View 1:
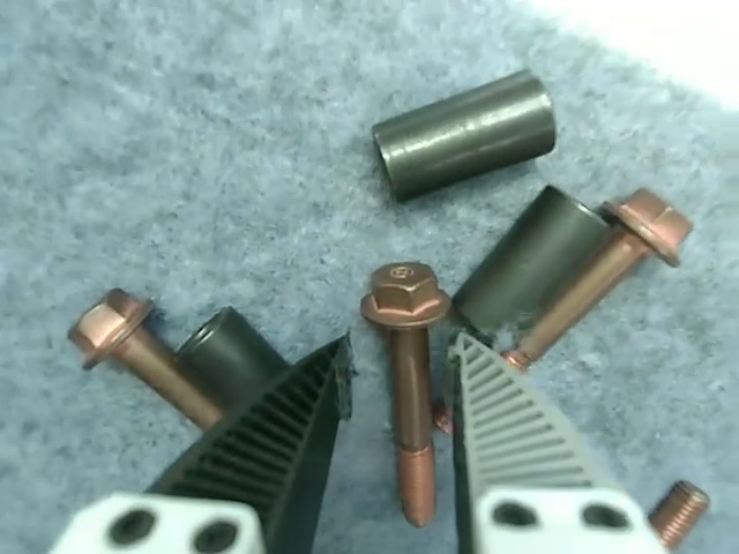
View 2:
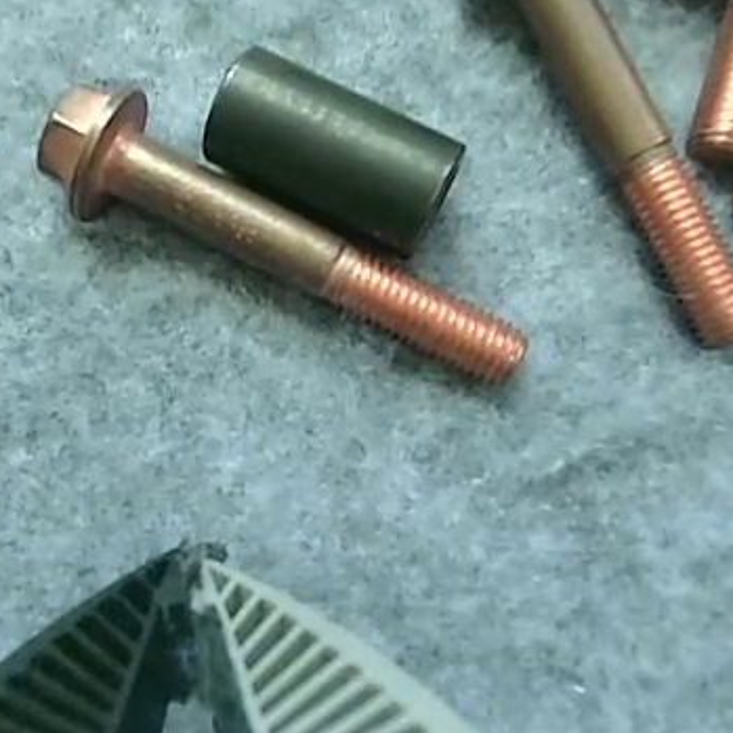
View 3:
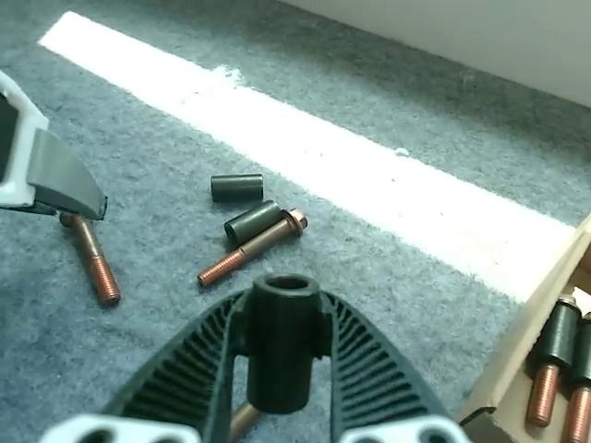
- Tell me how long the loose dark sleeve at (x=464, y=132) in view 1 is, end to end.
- ~3.6 centimeters
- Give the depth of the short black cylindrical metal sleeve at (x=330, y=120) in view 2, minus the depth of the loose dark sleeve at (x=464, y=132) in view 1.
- 2.6 centimeters
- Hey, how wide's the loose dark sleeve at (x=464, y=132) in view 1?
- ~1.7 centimeters
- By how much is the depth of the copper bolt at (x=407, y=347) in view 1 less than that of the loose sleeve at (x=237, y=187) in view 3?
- 15.3 centimeters
